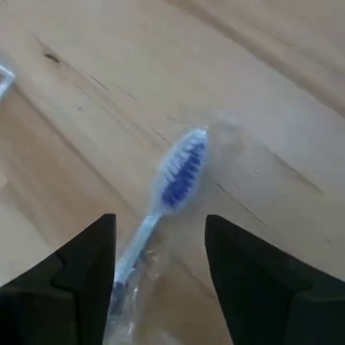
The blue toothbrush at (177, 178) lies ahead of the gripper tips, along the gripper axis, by 0.015 metres.
